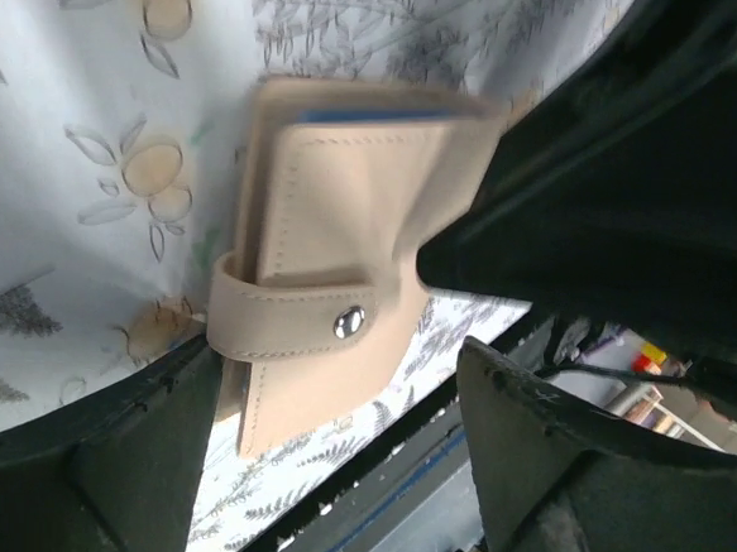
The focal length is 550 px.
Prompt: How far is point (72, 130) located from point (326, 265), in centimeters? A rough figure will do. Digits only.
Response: 7

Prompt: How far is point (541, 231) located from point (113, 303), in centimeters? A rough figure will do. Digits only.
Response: 10

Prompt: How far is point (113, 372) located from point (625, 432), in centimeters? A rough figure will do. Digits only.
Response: 11

